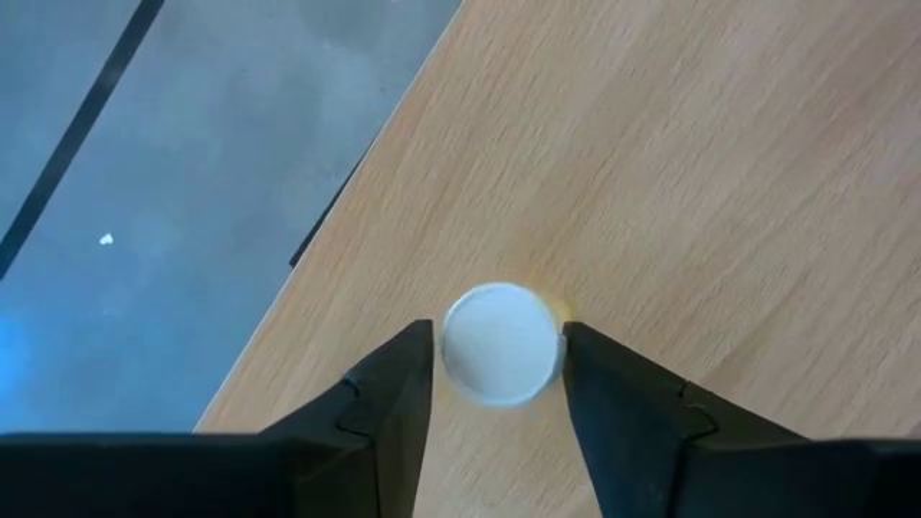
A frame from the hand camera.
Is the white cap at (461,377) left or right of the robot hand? left
